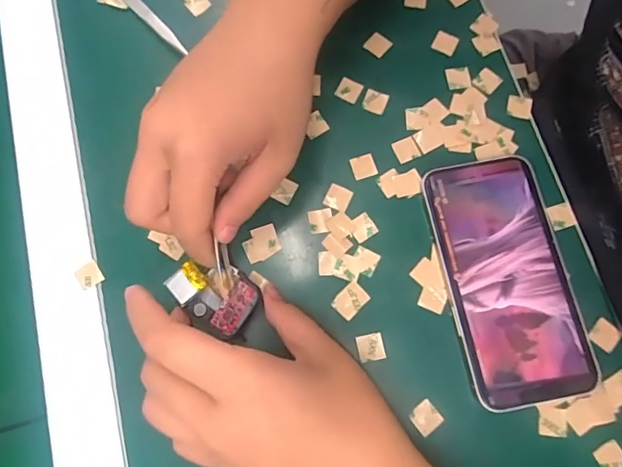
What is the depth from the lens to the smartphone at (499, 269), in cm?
28.6
